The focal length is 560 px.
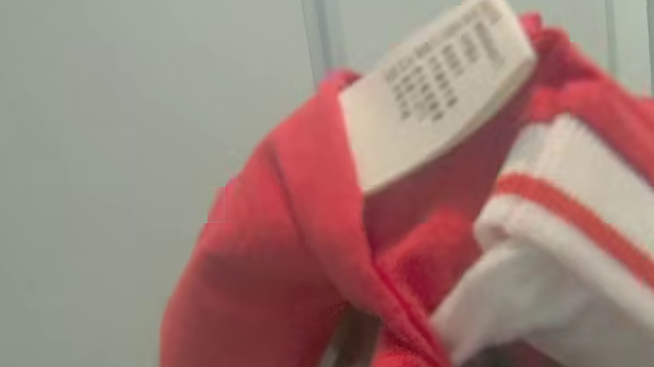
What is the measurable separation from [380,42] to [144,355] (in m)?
0.550

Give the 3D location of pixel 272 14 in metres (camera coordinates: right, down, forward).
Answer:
(-0.071, -0.227, 0.778)

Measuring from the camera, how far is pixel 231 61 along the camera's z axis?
29.38 inches

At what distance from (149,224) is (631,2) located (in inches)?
46.00

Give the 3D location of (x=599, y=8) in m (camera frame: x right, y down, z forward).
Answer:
(0.662, -0.434, 1.290)

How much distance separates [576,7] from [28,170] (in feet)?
3.753

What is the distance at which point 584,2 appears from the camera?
1.250m

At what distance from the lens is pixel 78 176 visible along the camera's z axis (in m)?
0.635

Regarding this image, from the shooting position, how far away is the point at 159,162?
690mm

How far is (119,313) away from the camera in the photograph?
0.662 metres

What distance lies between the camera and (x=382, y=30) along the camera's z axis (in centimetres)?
87.9

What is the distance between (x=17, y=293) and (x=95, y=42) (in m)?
0.273

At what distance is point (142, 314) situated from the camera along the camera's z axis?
0.678 meters

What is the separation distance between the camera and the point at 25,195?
603mm

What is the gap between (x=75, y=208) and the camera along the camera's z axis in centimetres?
63.2

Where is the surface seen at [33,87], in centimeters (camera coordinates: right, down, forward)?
(-28.9, -9.4, 60.7)
